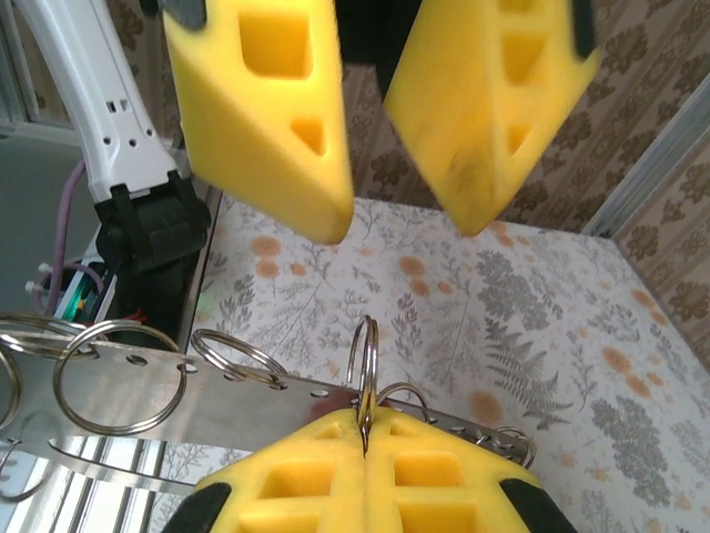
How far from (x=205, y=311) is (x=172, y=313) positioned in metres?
0.04

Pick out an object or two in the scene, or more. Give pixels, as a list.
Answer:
- perforated metal strip [222, 402]
- keyring [355, 355]

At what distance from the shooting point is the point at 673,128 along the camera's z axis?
0.72 meters

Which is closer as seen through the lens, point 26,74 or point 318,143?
point 318,143

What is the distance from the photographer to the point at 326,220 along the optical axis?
72mm

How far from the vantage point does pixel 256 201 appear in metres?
0.08

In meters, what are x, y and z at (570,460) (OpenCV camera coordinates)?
(0.227, 0.207, 0.457)

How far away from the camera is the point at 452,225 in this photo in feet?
2.33

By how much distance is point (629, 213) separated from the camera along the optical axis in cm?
82.9

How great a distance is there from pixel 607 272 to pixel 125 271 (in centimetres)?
72.3

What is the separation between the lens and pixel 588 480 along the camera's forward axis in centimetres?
44.6

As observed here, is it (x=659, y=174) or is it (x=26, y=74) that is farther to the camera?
(x=659, y=174)

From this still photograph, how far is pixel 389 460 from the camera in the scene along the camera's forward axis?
0.07 metres

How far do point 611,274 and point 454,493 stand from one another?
0.79 m

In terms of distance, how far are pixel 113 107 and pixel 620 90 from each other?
28.14 inches

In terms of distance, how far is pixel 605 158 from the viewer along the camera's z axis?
77.0 cm

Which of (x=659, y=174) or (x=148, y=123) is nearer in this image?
(x=148, y=123)

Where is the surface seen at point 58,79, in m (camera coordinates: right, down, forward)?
(-0.233, -0.145, 0.333)
